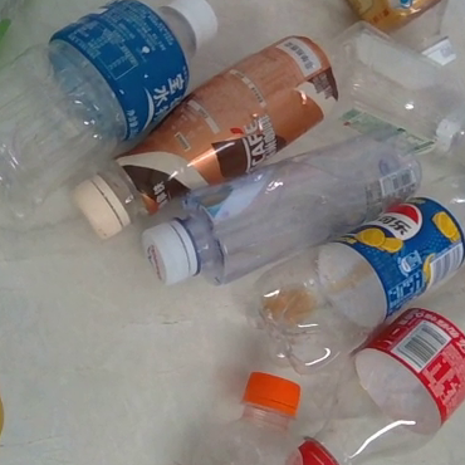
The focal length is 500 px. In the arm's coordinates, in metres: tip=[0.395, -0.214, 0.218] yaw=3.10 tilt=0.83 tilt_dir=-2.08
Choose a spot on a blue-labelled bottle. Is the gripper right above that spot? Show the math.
Blue-labelled bottle: at (323, 298)
Where the gripper would land: (81, 362)
Offset right in the picture ≈ 0.115 m
Offset up in the picture ≈ 0.033 m
Picture right, in the arm's axes = (cos(yaw), sin(yaw)) = (cos(3.10), sin(3.10)) = (-0.999, 0.042)
Picture up, in the arm's axes = (-sin(yaw), cos(yaw)) = (-0.042, -0.999)
Move = offset right × picture right + offset up × picture up = 0.115 × (-0.999, 0.042) + 0.033 × (-0.042, -0.999) = (-0.116, -0.028) m
Target = tip + move = (0.395, -0.214) + (-0.116, -0.028) = (0.279, -0.242) m
Distance to move = √((-0.116)² + (-0.028)²) = 0.119 m
Lined up (within 0.02 m)? 0.119 ≥ 0.02, so no
